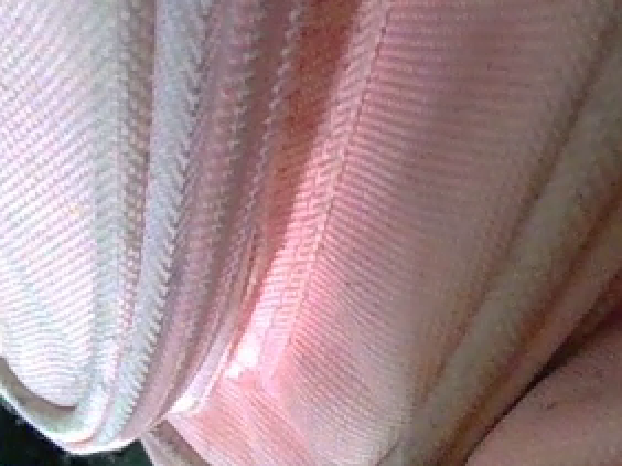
Along the camera's depth axis, how much farther is the point at (x=232, y=400) than the point at (x=373, y=286)?
Roughly 2.8cm.
From the point at (x=325, y=186), how far is the point at (x=232, y=400)?
They're about 4.0cm apart.
What distance separates the point at (x=241, y=319) from the camera?
Somewhere near 10.1cm.
distance from camera to the point at (x=384, y=310)?
Approximately 8.5cm.
Compute the depth of the point at (x=554, y=323) in camera coordinates.
About 7.0cm from the camera.
